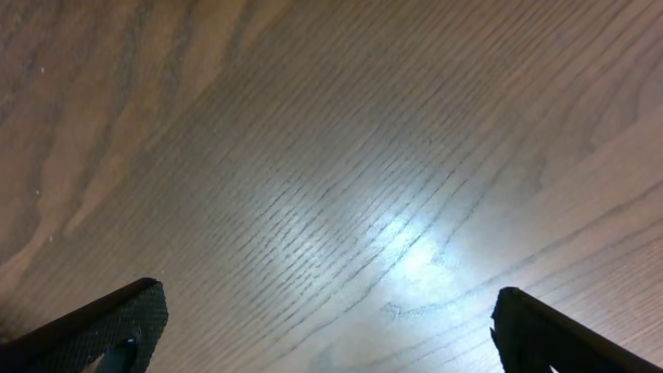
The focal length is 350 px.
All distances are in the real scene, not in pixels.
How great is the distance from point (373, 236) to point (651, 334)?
244mm

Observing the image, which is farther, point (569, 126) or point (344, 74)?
point (569, 126)

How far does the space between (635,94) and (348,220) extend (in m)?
0.176

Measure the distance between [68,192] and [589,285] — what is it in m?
0.345

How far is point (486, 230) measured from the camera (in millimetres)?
227

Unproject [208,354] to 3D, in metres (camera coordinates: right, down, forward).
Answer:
(-0.089, 0.121, 0.254)

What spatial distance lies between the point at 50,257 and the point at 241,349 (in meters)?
0.137

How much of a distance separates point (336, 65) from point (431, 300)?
0.561 feet

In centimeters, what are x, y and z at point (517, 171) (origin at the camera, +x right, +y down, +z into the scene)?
(11.1, -0.9, 21.1)

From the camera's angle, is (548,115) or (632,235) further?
(632,235)

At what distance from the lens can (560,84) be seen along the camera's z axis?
0.191 m

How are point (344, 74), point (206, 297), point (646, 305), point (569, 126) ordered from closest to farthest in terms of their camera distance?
point (344, 74) → point (569, 126) → point (206, 297) → point (646, 305)

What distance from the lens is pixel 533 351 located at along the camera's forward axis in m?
0.080

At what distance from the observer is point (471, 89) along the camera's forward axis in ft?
0.621

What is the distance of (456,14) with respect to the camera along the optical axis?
17.4 cm

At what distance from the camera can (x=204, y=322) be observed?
0.242m

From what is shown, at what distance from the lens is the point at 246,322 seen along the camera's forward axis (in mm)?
244

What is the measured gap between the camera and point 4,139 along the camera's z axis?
18.2 centimetres

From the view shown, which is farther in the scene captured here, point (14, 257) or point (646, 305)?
point (646, 305)

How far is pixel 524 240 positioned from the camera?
9.13 inches

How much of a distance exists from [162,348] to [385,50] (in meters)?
0.247

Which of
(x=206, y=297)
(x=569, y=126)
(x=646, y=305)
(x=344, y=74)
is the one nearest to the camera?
(x=344, y=74)

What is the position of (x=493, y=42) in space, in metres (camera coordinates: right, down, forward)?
(0.083, -0.074, 0.180)
